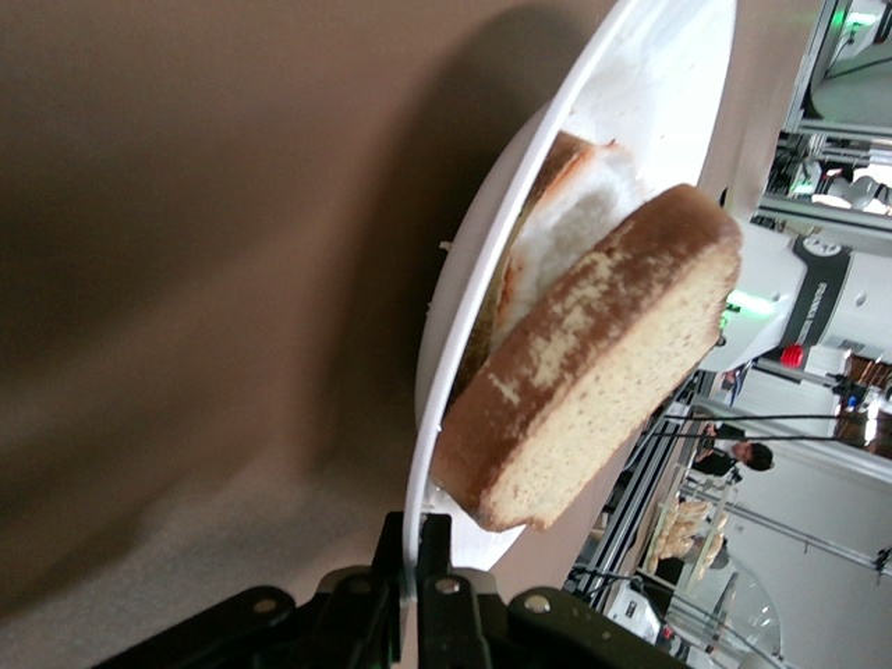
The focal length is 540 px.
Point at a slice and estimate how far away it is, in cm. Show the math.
Position in the image: (620, 328)
Opposite edges: (461, 504), (724, 215)
Size in the image = sqrt((724 - 461)^2 + (504 - 215)^2) = 391 px
Actual size: about 10.0 cm
Depth = focal length * actual size / size in the image = 540 * 10.0 / 391 = 13.8 cm
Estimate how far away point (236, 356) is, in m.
0.11
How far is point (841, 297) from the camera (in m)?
0.55
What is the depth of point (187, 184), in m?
0.09
